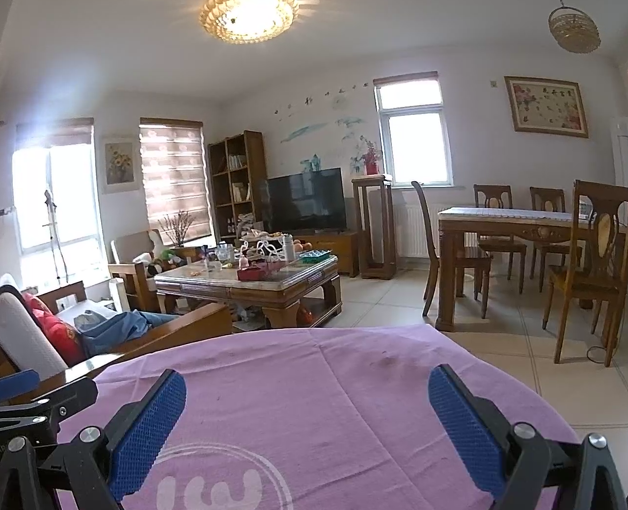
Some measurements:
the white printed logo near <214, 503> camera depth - 0.16 m
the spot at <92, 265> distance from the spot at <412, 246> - 3.61 m
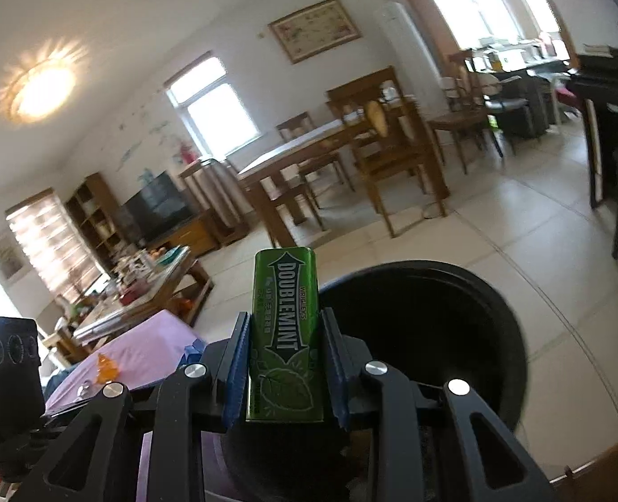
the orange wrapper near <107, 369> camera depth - 0.35 m
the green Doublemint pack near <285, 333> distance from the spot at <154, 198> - 3.75 m
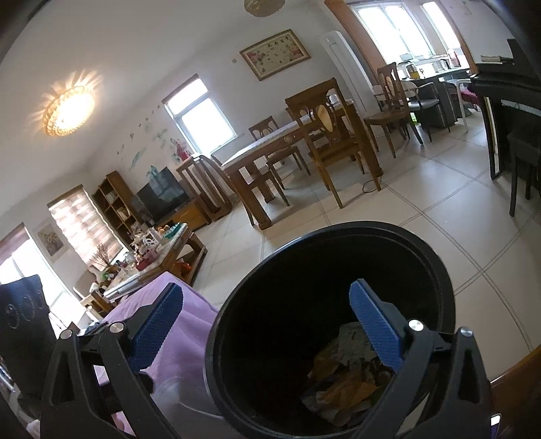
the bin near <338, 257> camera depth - 0.26 m
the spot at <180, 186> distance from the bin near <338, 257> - 3.42 m
